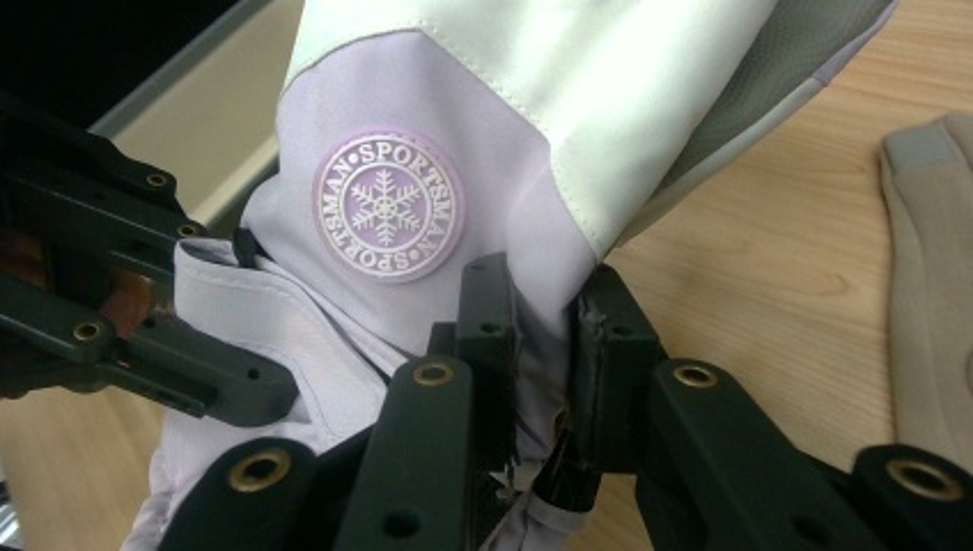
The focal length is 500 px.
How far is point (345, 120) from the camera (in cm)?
8.5
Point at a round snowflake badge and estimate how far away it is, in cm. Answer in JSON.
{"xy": [386, 207], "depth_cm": 8.8}
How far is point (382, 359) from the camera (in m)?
0.097
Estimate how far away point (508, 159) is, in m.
0.086
